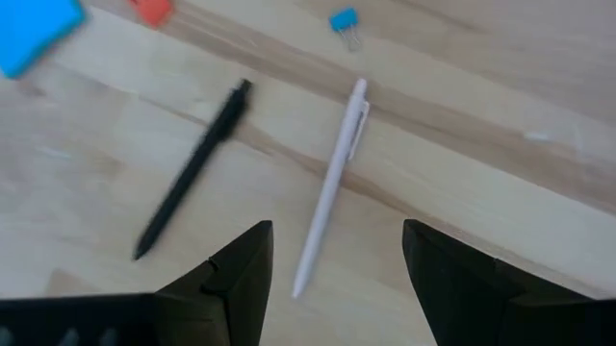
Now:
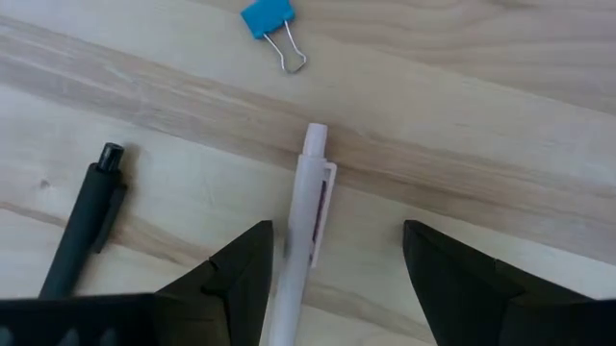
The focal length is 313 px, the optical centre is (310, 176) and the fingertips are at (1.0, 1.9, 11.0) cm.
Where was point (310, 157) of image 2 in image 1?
[356, 96]
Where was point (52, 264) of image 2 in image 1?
[194, 148]
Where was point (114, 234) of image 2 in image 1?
[234, 133]
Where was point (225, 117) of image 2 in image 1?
[309, 72]
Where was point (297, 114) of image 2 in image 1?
[351, 74]
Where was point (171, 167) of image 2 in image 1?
[275, 96]
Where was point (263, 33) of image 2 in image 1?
[338, 28]
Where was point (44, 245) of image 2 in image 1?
[192, 136]
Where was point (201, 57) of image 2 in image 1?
[301, 38]
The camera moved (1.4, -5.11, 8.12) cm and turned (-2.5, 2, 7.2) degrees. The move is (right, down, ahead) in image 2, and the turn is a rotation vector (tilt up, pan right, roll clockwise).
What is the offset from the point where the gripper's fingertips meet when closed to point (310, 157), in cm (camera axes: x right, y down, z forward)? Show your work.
Match in image 1: (356, 96)
Lens distortion: small
Corrected for the turn = (356, 96) rotated by (2.5, -2, -7.2) degrees = (334, 77)
Parallax in y = 77 - 157 = -80 px
Pixels from centre = 77 - 176 = -99 px
Depth = (focal length * move down - pixels from centre * move ahead) / parallax = (313 * (-5.11) - (-99) * 8.12) / (-80) = (-1599.43 - (-803.88)) / (-80) = -795.55 / (-80) = 9.9 cm
Right of the camera = (x - centre x) * depth / focal length = (310 - 310) * 9.9 / 313 = 0.0 cm
Down from the camera = (y - centre y) * depth / focal length = (157 - 176) * 9.9 / 313 = -0.6 cm
Offset = (right, down, depth) - fingertips = (0.0, -0.6, 9.9) - (1.0, 1.9, 11.0) = (-1.0, -2.5, -1.1) cm
Would closing now pinch that exact spot? no
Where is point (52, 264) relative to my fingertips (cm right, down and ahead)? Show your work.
Match in image 1: (194, 148)
Lens distortion: small
Corrected for the turn = (194, 148) rotated by (2.5, -2, -7.2) degrees = (177, 149)
Parallax in x = 177 - 52 = 125 px
Pixels from centre = 177 - 310 = -133 px
Depth = (focal length * move right - pixels from centre * move ahead) / parallax = (313 * 1.4 - (-133) * 8.12) / 125 = (438.2 - (-1079.96)) / 125 = 1518.16 / 125 = 12.1 cm
Right of the camera ~ -10.1 cm
Down from the camera ~ 3.5 cm
Offset = (right, down, depth) - fingertips = (-10.1, 3.5, 12.1) - (1.0, 1.9, 11.0) = (-11.1, 1.6, 1.1) cm
Would closing now pinch that exact spot? no
